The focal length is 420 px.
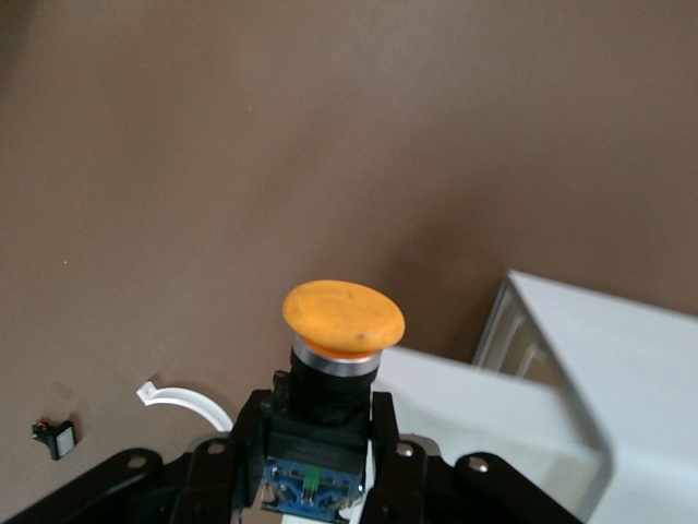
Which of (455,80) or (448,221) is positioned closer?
(455,80)

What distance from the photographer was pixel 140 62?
44.3 cm

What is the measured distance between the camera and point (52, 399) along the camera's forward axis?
24.82 inches

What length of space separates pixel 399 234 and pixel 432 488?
1.242ft

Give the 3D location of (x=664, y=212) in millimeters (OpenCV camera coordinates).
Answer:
(321, -53, 429)

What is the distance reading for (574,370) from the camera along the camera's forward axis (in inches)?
11.63

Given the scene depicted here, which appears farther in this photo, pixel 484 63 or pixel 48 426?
pixel 48 426

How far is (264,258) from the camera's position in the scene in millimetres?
504

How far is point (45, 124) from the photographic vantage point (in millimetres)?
480

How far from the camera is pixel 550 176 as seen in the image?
1.414 feet

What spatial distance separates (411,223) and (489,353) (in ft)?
0.555

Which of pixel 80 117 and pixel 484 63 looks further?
pixel 80 117

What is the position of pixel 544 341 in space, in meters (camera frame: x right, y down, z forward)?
(0.154, 0.062, 0.335)

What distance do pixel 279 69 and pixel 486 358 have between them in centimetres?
38.2

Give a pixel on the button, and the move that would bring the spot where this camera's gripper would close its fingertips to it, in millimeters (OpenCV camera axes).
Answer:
[340, 352], offset (8, -34, -38)

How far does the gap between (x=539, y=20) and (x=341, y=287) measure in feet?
1.231

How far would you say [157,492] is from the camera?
0.347ft

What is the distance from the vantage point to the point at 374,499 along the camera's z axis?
9.1 centimetres
